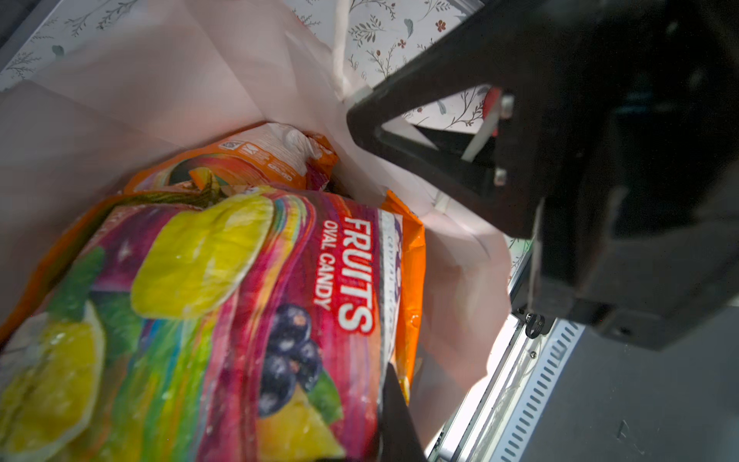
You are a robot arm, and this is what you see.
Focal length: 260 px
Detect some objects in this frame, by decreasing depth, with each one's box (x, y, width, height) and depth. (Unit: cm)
colorful fruit candy bag: [124, 123, 214, 70], 17.1 cm
colorful fruit candy bag: [0, 167, 403, 294], 6.6 cm

